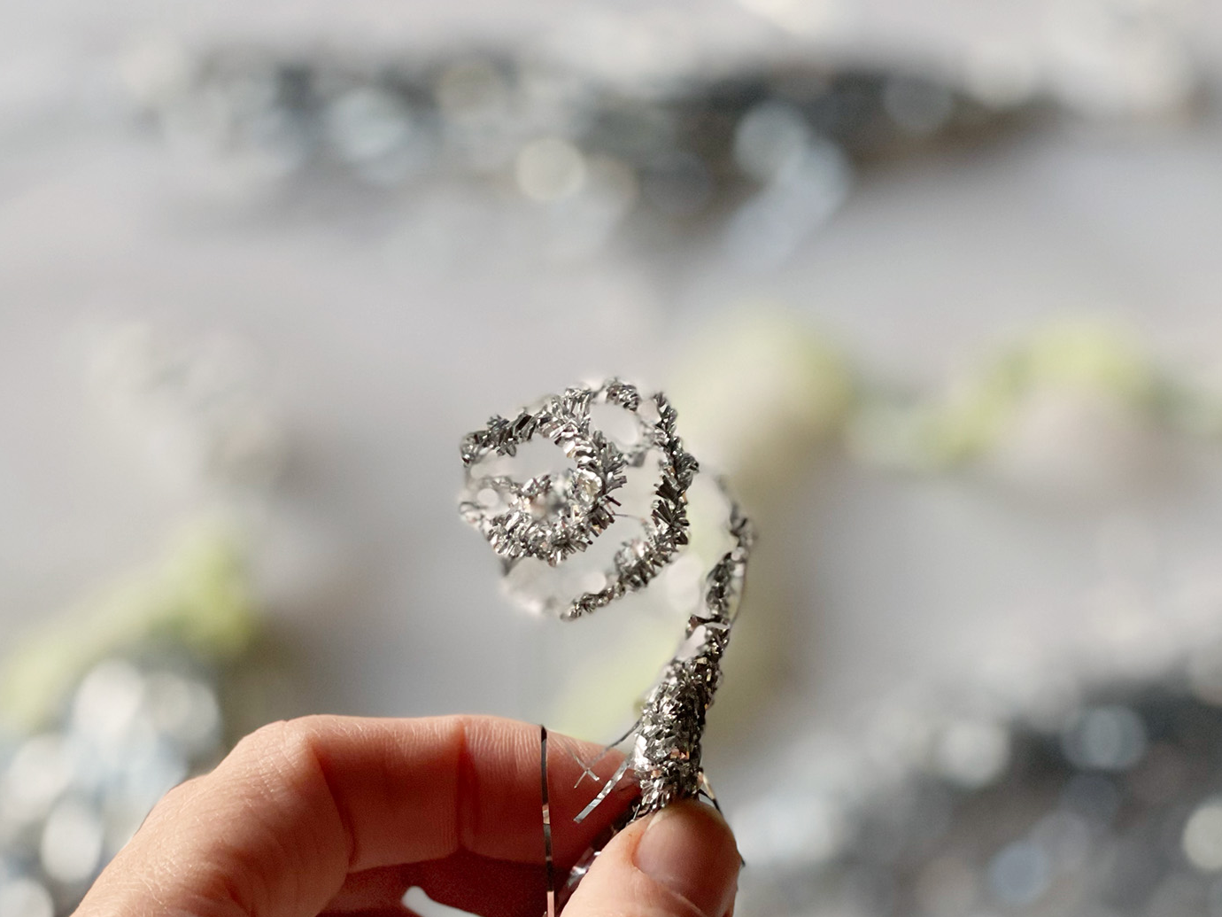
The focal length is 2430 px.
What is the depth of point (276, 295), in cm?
57.4
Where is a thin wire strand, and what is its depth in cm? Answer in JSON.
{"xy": [549, 843], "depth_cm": 34.8}
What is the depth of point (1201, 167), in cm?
57.9
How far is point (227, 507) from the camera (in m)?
0.55
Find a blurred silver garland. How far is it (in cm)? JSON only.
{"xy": [558, 131], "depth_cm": 56.8}
